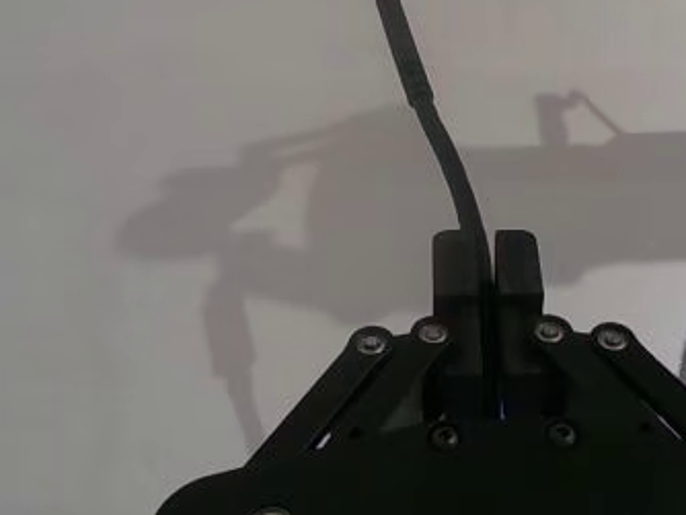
Prompt: How far is the spot at (111, 487) located from the spot at (146, 37)? Use millimeters.
Response: 200

Prompt: Work out how far the spot at (95, 134) is from the camera's viewpoint. Use millimeters.
Response: 343

Prompt: Is the spot at (97, 298) less than 200mm out from the lens?
Response: No

Prompt: Estimate depth: the spot at (530, 466). Use millimeters.
Response: 106

Prompt: How much is the distance from the spot at (253, 120) to the spot at (95, 134)? Use millimeters.
Response: 64

Prompt: Say the depth of the spot at (239, 165). Use millimeters.
Response: 328

Prompt: Between the spot at (239, 165) and the spot at (530, 466), how far is it? Use millimeters.
Response: 240

Prompt: Is the spot at (253, 120) nearer to the camera than the spot at (111, 487), or the other way round?
Response: spot at (111, 487)

